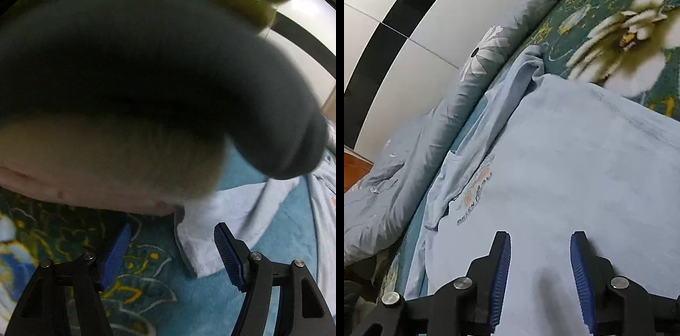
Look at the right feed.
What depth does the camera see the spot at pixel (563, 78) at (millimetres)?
251 mm.

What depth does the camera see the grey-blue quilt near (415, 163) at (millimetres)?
738 mm.

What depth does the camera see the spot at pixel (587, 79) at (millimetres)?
200 mm.

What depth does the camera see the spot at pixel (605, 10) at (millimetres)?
246 mm.

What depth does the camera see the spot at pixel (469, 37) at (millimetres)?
1632 mm.

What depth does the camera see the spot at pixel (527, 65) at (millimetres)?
301 mm.

